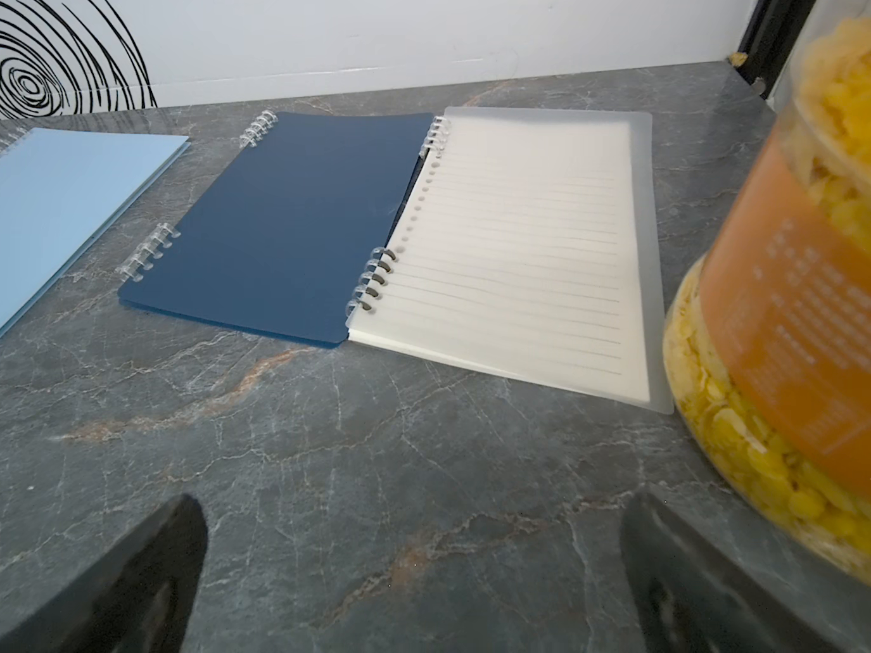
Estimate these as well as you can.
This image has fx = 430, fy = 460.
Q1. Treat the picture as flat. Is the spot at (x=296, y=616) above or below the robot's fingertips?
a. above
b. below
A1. b

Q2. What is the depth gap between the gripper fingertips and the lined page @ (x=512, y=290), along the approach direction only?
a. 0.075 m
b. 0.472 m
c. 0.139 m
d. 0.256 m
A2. c

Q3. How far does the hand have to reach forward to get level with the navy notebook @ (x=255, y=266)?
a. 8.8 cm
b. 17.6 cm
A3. b

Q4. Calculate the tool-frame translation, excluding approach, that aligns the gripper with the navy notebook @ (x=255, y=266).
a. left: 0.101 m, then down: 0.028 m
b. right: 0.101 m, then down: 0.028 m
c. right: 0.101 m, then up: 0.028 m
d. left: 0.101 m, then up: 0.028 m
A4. a

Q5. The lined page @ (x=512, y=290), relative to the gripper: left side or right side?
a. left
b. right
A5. b

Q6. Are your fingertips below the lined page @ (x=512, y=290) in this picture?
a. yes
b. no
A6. a

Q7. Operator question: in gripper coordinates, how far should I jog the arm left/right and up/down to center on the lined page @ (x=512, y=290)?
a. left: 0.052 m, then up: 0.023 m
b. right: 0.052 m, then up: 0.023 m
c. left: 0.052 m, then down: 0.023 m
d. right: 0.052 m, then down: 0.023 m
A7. d

